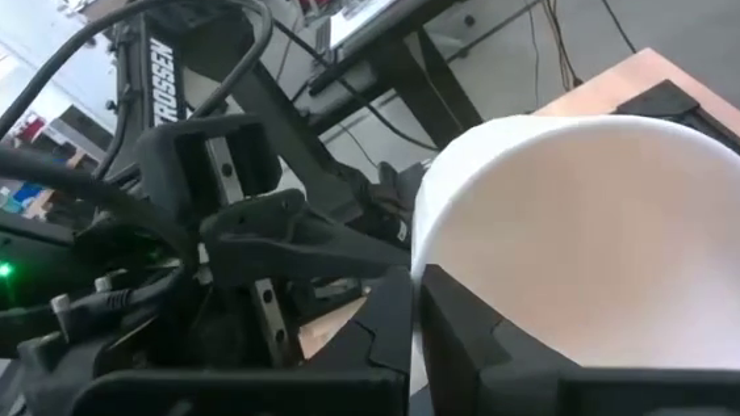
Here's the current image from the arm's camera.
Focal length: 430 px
[request] Next: the point at column 589, row 365 or the point at column 494, row 82, which is closer to the camera?
[reply] The point at column 589, row 365.
[request] Which of these is closer to the viewer: the point at column 157, row 133 or the point at column 511, row 20?
[reply] The point at column 157, row 133.
[request] How far does the point at column 245, row 194 lie from the point of view of this shot?
[reply] 7.3 inches.
[request] Who is nearer to the camera, the point at column 220, row 309 or the point at column 670, row 264?
[reply] The point at column 670, row 264.
[request] Any idea how far the point at column 670, row 264 is from the point at column 220, row 309?
[reply] 6.4 inches.
